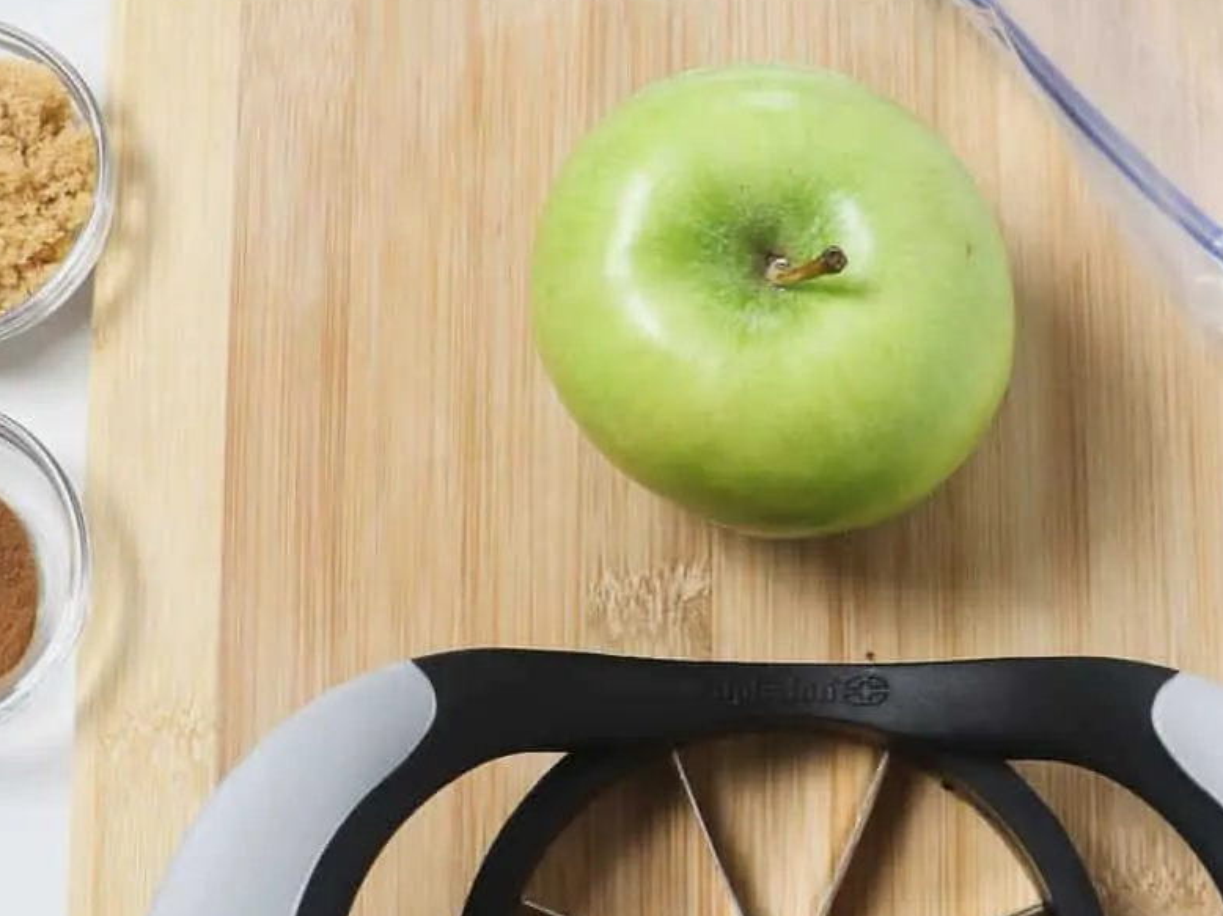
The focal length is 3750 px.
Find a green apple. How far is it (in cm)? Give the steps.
Pixel: (772, 299)
Opposite edges: (568, 164), (975, 436)
Apparent span = sqrt((975 - 568)^2 + (436 - 164)^2) = 490 px
Actual span ≈ 7.2 cm
Distance from the camera = focal length * actual span / apparent span = 3750 * 7.2 / 490 = 55.1 cm
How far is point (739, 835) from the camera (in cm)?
59.0
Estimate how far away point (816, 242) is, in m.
0.55
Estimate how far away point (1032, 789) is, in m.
0.58
